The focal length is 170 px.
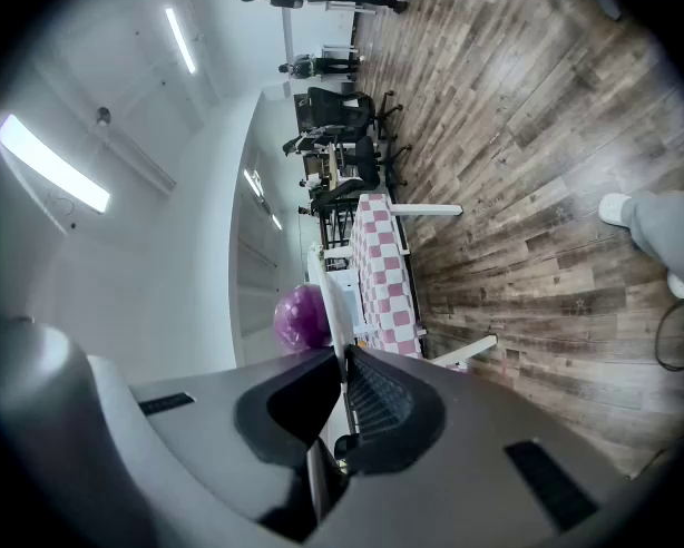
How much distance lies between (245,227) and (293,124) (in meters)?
3.12

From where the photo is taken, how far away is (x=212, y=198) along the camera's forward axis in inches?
75.50

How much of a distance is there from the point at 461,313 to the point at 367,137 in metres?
1.91

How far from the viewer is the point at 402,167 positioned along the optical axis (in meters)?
1.65

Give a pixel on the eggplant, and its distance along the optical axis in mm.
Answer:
(300, 315), 107 mm

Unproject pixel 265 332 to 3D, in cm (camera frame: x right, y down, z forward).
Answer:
(-233.9, 180.7, 481.8)

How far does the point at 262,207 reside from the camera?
4.87m

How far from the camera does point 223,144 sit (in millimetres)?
2086

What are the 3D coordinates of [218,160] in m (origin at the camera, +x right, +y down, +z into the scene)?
(-1.992, -1.782, 2.028)

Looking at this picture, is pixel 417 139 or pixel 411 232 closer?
pixel 417 139

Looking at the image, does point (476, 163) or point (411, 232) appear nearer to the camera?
point (476, 163)

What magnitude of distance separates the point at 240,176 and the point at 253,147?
9.291 ft

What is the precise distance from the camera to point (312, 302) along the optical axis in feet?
0.36

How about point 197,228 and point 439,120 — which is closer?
point 439,120

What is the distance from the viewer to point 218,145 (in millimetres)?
2081

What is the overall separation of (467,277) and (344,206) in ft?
5.66

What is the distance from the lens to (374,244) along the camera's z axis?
2.721ft

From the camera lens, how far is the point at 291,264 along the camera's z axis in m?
5.26
